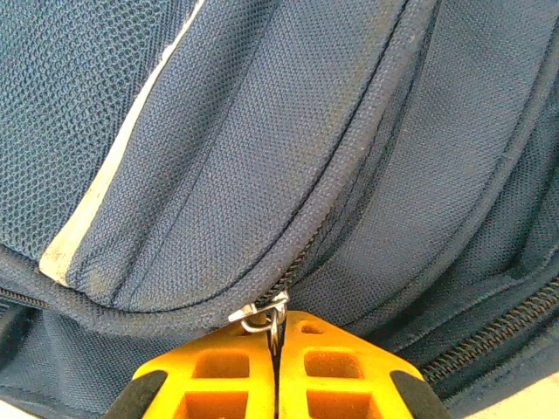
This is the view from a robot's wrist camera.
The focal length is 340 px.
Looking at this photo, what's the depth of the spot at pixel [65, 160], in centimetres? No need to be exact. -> Approximately 7 cm.
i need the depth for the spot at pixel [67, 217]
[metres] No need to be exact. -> That's 0.07 m.
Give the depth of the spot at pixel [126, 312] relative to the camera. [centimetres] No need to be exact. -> That's 7 cm.
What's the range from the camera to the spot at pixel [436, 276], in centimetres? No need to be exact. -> 10 cm from the camera.
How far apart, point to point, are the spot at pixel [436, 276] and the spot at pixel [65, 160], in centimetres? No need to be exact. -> About 10 cm apart.
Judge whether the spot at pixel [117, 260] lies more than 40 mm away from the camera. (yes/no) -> Yes.
